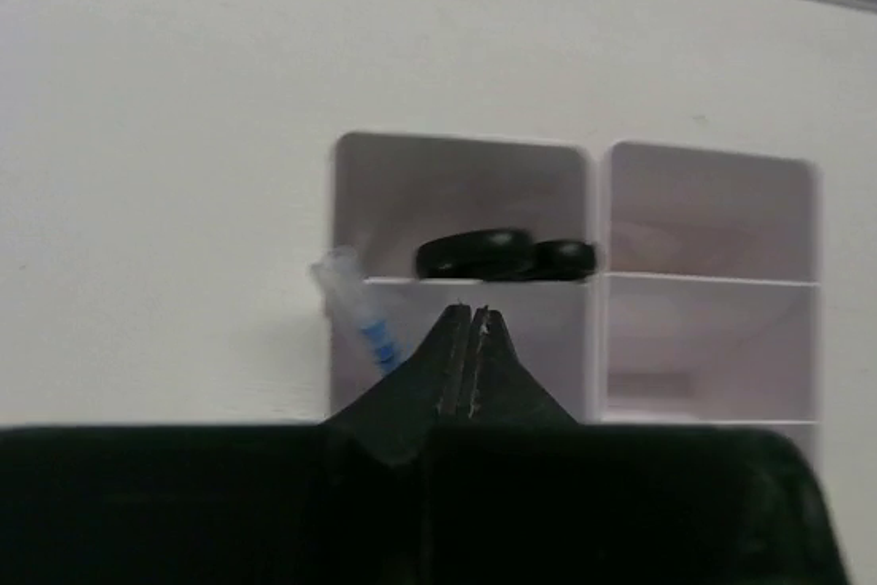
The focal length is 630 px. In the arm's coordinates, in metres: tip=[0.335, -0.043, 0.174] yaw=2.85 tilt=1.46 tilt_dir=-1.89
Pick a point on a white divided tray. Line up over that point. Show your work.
White divided tray: pixel (693, 325)
Going straight down, the gripper lands at: (400, 480)
Error right in the image: about 0.115 m
Error up in the image: about 0.055 m
Image right, in the arm's axes = (cos(yaw), sin(yaw)) = (cos(2.85), sin(2.85)) = (-0.958, 0.287)
Image up, in the arm's axes = (-sin(yaw), cos(yaw)) = (-0.287, -0.958)
Move = error right * image right + error up * image up = 0.115 * (-0.958, 0.287) + 0.055 * (-0.287, -0.958) = (-0.126, -0.020) m
New position = tip + move = (0.335, -0.043) + (-0.126, -0.020) = (0.209, -0.063) m
Length of the move = sqrt((-0.126)^2 + (-0.020)^2) = 0.128 m
Lined up to begin with (within 0.02 m)? 0.128 >= 0.02, so no
